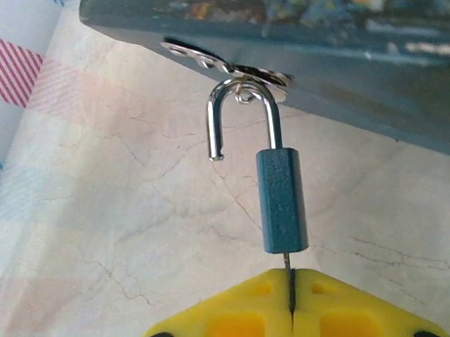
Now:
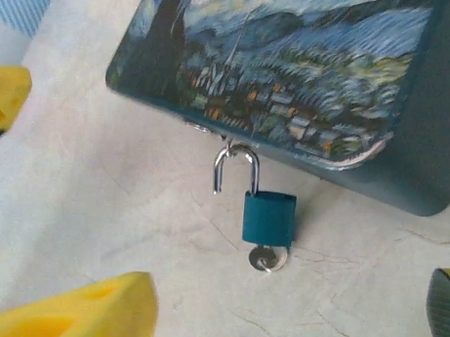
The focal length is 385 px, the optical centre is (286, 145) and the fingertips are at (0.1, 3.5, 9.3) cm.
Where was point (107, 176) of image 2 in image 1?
[123, 144]
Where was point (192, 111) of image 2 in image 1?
[168, 17]
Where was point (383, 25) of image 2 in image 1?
out of view
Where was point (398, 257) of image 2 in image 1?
out of view
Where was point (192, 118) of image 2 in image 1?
[175, 35]
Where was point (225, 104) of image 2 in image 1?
out of view
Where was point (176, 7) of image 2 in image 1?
out of view
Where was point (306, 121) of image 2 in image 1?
out of view
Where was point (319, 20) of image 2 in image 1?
out of view
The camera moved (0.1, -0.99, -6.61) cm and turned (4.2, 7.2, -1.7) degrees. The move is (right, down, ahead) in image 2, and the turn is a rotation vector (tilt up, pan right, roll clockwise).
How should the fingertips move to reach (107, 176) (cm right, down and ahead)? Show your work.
In image 1: (123, 144)
Lens distortion: small
With the camera's turn undone = (123, 144) rotated by (-4.2, -7.2, 1.7) degrees = (62, 167)
Shift in x = 62 - 107 = -45 px
Pixels from centre = 62 - 286 = -224 px
Depth = (focal length · move right - pixels from centre · move ahead) / shift = (385 · 0.1 - (-224) · (-6.61)) / (-45) = (38.5 - 1480.64) / (-45) = -1442.14 / (-45) = 32.0 cm
Right of the camera = (x - centre x) · depth / focal length = (107 - 286) · 32.0 / 385 = -14.9 cm
Down from the camera = (y - centre y) · depth / focal length = (176 - 145) · 32.0 / 385 = 2.6 cm
From the fingertips = (right, down, depth) - fingertips = (-14.9, 2.6, 32.0) - (0.1, 3.5, 9.3) = (-15.0, -0.9, 22.7) cm
Between the fingers? no
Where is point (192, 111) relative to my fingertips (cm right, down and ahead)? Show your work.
In image 1: (168, 17)
Lens distortion: small
With the camera's turn undone = (168, 17) rotated by (-4.2, -7.2, 1.7) degrees = (120, 38)
Shift in y = 38 - 111 = -73 px
Pixels from centre = 38 - 145 = -107 px
Depth = (focal length · move down - pixels from centre · move ahead) / shift = (385 · (-0.99) - (-107) · (-6.61)) / (-73) = (-381.15 - 707.27) / (-73) = -1088.42 / (-73) = 14.9 cm
Right of the camera = (x - centre x) · depth / focal length = (192 - 286) · 14.9 / 385 = -3.6 cm
Down from the camera = (y - centre y) · depth / focal length = (111 - 145) · 14.9 / 385 = -1.3 cm
From the fingertips = (right, down, depth) - fingertips = (-3.6, -1.3, 14.9) - (0.1, 3.5, 9.3) = (-3.7, -4.8, 5.6) cm
Between the fingers? no
